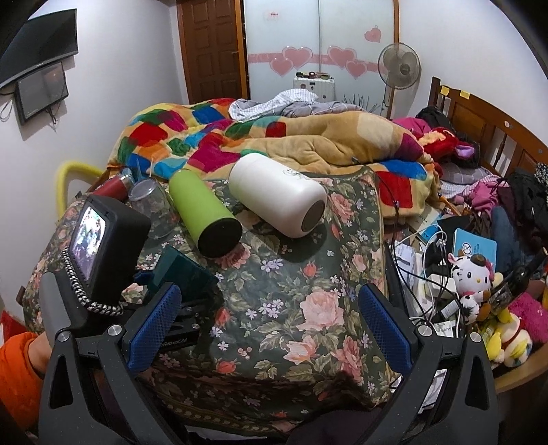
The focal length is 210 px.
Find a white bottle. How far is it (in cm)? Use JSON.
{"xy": [284, 196], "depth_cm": 25.6}
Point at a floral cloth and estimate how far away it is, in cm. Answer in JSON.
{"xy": [286, 348], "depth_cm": 20.3}
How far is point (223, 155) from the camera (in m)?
0.67
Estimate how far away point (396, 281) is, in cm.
37.4
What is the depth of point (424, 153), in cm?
57.8
